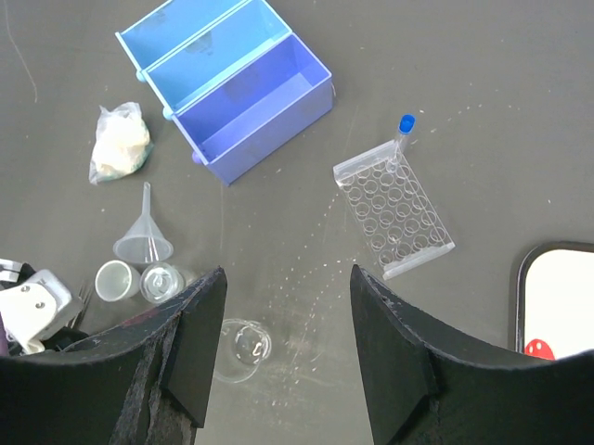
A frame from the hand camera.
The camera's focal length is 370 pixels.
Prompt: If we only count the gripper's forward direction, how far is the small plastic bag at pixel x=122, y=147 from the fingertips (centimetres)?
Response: 28.5

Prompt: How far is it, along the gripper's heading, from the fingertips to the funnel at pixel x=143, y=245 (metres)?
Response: 0.177

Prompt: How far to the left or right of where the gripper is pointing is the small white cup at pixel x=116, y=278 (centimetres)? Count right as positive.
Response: -20.2

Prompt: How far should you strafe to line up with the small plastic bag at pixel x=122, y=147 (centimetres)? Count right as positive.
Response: -21.3

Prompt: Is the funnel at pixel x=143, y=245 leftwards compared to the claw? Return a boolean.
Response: true

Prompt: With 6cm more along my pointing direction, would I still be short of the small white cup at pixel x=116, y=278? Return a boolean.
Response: true

